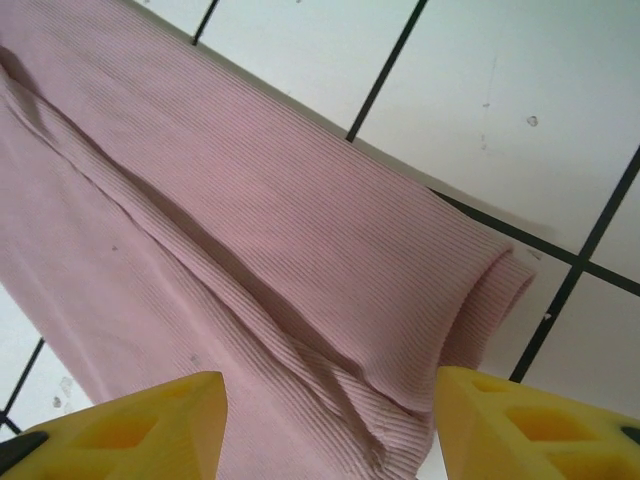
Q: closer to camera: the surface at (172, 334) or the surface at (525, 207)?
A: the surface at (525, 207)
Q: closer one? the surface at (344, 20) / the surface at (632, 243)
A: the surface at (632, 243)
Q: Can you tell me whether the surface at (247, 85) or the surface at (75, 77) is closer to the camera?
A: the surface at (247, 85)
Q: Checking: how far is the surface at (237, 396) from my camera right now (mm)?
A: ~166 millimetres
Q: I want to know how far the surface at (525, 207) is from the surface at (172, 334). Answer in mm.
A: ~159 millimetres
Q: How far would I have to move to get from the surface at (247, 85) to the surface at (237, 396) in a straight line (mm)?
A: ~140 millimetres
